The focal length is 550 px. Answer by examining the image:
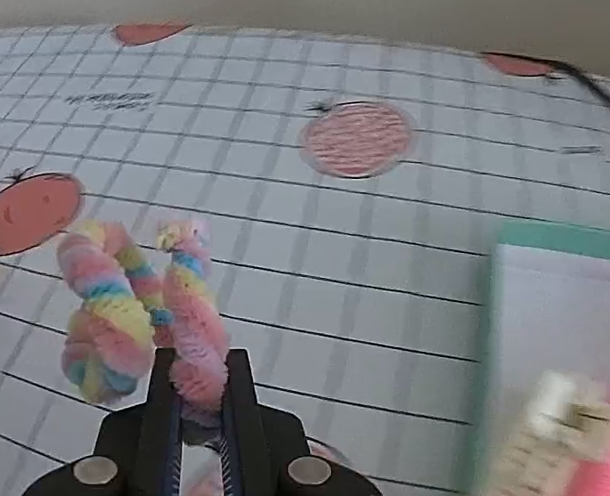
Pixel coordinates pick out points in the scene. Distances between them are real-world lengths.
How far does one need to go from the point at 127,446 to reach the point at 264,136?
0.260m

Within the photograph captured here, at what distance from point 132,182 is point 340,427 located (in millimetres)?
181

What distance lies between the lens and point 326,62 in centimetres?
36.7

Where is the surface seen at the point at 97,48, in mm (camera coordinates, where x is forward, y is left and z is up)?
(396, 162, 161)

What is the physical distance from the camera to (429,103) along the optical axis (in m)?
0.338

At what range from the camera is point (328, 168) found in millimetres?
303

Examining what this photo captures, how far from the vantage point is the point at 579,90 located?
347mm

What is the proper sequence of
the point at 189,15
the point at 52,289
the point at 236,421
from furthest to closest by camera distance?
the point at 189,15 → the point at 52,289 → the point at 236,421

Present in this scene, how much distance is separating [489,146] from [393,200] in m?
0.078

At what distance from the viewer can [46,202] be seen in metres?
0.291

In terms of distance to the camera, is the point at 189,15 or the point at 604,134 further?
the point at 189,15

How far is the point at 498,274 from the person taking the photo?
0.724 ft

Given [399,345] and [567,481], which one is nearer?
[567,481]

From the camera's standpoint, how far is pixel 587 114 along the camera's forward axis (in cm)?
33.2

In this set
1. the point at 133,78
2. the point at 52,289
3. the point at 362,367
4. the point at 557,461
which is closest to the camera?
the point at 557,461

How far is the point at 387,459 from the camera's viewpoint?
8.01 inches

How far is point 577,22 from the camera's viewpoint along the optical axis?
1.352 feet

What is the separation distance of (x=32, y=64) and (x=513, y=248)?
0.381m

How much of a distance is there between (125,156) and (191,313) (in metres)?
0.238

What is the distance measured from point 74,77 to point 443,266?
0.976 feet

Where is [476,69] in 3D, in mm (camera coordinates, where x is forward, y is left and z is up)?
(361, -126, 122)

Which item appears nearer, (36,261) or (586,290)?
(586,290)

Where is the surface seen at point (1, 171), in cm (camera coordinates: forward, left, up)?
(30.9, 19.3, 4.9)
